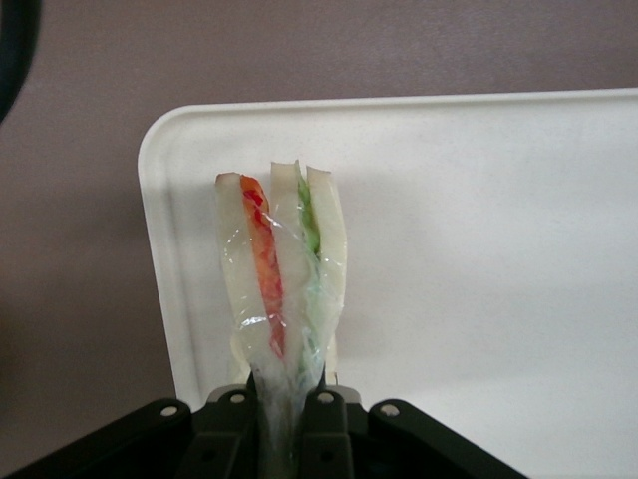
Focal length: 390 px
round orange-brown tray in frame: No
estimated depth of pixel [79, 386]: 26 cm
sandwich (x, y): [285, 268]
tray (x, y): [479, 250]
